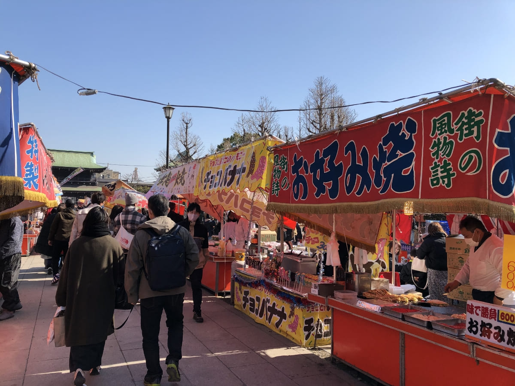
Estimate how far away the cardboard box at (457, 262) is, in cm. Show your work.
Edge pixels: (447, 257), (468, 257)
True size ≈ 37.6 cm
Size in the image = 468 - 447 = 21 px
Focal length ≈ 370 px
Depth = focal length * true size / size in the image = 370 * 37.6 / 21 = 662.5 cm
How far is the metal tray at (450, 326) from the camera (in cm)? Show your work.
Edge pixels: (431, 327), (465, 327)
True size ≈ 30.5 cm
Size in the image = 465 - 431 = 34 px
Depth = focal length * true size / size in the image = 370 * 30.5 / 34 = 331.9 cm
